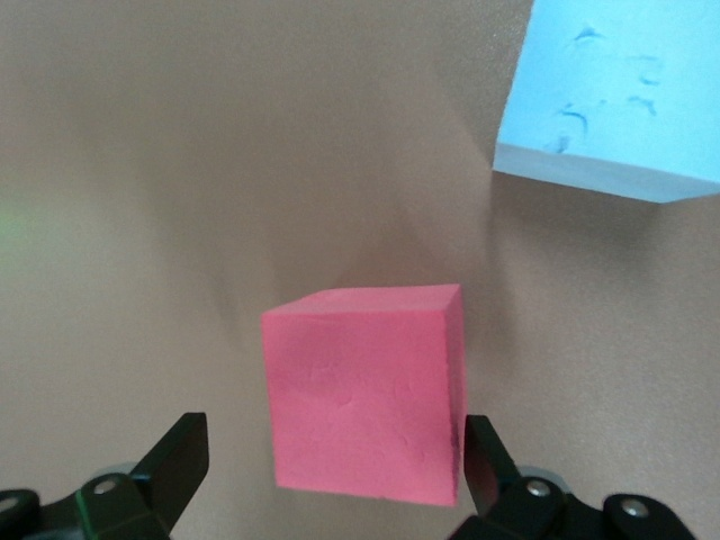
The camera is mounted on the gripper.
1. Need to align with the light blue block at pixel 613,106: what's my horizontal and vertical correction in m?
The offset is 0.072 m to the right and 0.108 m up.
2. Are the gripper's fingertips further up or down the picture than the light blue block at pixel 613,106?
In the picture, the gripper's fingertips appear further down.
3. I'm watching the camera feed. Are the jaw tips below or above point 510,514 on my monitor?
The jaw tips appear above point 510,514 in the image.
